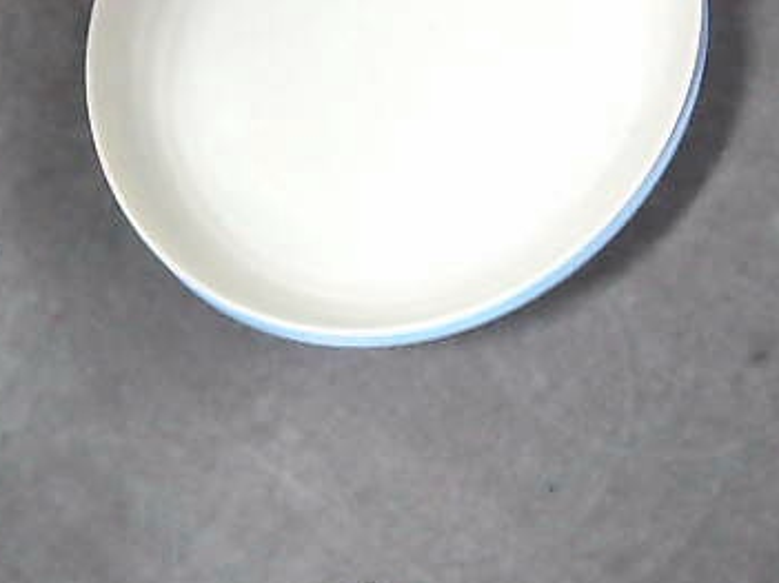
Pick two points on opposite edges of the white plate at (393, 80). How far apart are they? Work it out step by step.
True size ≈ 20.2 cm
Opposite edges: (87, 99), (693, 99)
Size in the image = 693 - 87 = 606 px
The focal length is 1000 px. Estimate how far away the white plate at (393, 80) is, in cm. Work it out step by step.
Depth = focal length · true size / size in the image = 1000 · 20.2 / 606 = 33.3 cm
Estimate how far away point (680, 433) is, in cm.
29.7
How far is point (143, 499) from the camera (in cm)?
34.6
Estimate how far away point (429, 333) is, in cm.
30.7
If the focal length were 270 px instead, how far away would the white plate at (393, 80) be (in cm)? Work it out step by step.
Depth = focal length · true size / size in the image = 270 · 20.2 / 606 = 9.0 cm
